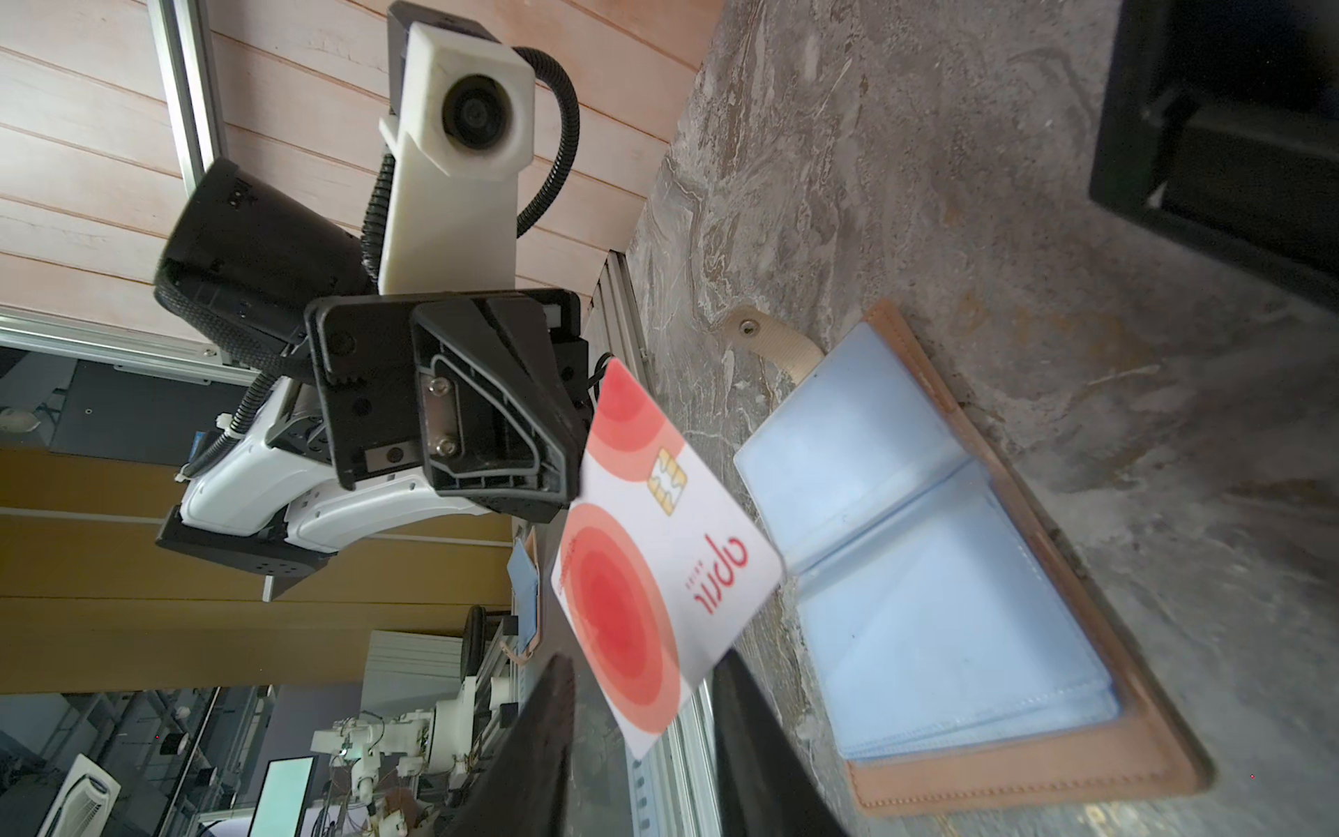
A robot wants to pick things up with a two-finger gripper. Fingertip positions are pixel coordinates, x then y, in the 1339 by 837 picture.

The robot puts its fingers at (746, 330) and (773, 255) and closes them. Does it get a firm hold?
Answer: No

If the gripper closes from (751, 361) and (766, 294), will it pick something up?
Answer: Yes

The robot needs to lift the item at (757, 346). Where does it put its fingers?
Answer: [[746, 364], [767, 292]]

